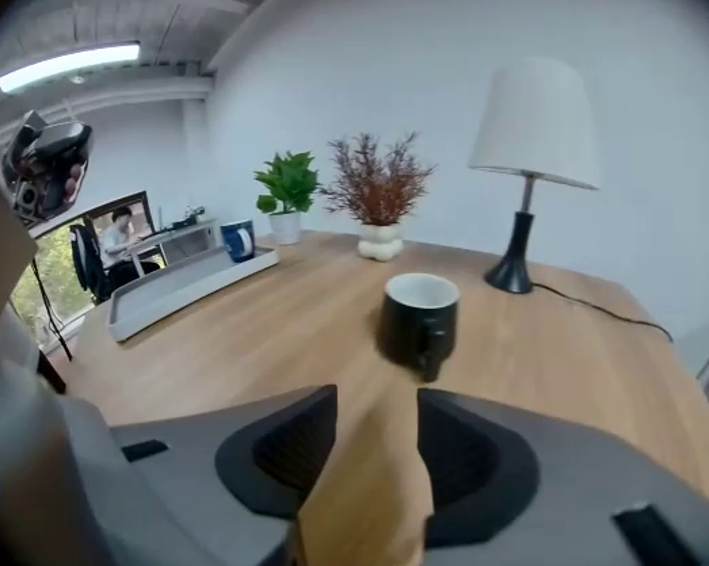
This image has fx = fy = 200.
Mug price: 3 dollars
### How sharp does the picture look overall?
Somewhat soft and blurry

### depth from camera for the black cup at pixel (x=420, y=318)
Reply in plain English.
About 165mm from the camera.

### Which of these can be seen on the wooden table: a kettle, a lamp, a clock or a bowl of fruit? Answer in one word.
Lamp

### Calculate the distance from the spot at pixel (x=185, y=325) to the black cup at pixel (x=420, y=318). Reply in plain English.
That's roughly 345mm.

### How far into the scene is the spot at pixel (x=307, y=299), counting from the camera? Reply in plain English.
About 324mm.

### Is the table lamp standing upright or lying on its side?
Standing upright

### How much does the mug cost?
The mug costs 3 dollars.

